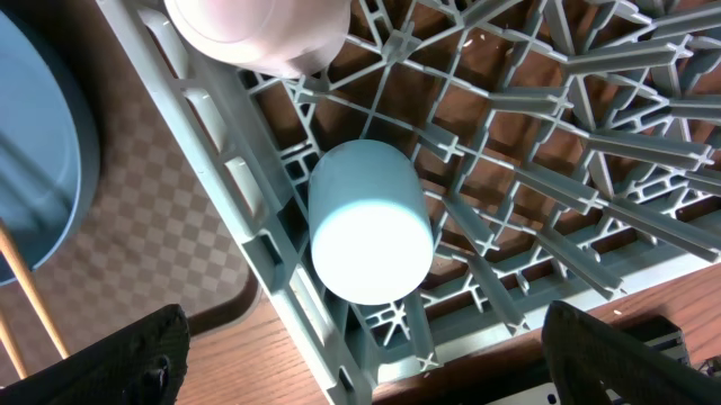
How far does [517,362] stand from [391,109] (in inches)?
9.54

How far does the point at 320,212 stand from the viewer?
0.18 m

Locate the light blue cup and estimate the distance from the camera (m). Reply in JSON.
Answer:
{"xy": [370, 223], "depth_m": 0.165}

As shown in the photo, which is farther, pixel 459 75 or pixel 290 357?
pixel 290 357

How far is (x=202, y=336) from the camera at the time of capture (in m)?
0.29

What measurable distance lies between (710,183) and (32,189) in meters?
0.47

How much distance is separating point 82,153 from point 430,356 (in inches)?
9.32

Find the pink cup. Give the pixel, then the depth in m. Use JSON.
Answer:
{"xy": [259, 27], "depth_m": 0.144}

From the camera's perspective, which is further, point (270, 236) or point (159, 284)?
point (159, 284)

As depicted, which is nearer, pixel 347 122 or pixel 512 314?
pixel 512 314

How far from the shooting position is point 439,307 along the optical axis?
29.7 cm

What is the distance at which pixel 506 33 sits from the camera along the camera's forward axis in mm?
223

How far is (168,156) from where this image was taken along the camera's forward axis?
0.858 feet

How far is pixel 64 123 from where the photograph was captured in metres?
0.25

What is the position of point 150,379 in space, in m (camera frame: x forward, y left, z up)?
(0.082, 0.047, -0.041)

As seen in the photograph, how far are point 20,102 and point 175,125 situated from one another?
0.18 meters

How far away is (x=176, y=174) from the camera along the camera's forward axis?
0.27m

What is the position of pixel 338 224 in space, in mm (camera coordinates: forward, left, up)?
(165, 8, -11)

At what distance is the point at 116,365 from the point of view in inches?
2.70
